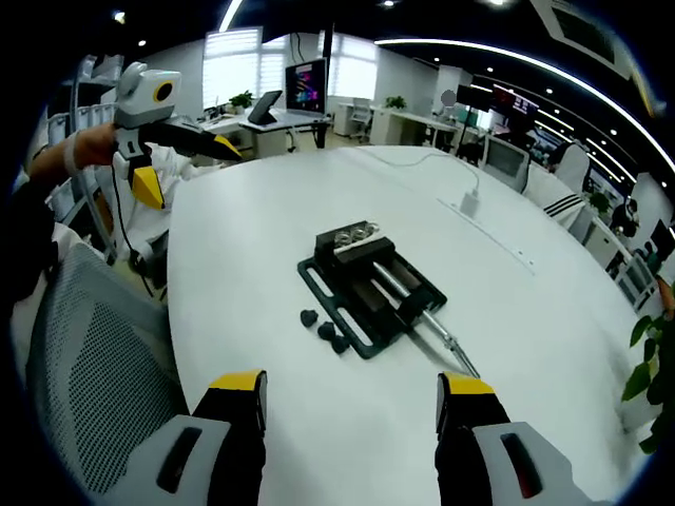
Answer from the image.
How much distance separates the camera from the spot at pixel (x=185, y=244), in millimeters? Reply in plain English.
The camera is separated from the spot at pixel (x=185, y=244) by 293 millimeters.

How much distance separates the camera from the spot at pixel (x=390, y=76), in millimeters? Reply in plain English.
The camera is separated from the spot at pixel (x=390, y=76) by 3348 millimeters.

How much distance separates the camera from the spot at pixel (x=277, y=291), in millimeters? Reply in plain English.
The camera is separated from the spot at pixel (x=277, y=291) by 253 millimeters.

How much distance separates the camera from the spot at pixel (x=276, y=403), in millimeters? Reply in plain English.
The camera is separated from the spot at pixel (x=276, y=403) by 163 millimeters.

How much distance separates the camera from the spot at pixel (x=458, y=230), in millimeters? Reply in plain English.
The camera is separated from the spot at pixel (x=458, y=230) by 404 millimeters.

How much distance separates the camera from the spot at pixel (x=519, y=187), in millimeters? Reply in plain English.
The camera is separated from the spot at pixel (x=519, y=187) by 762 millimeters.

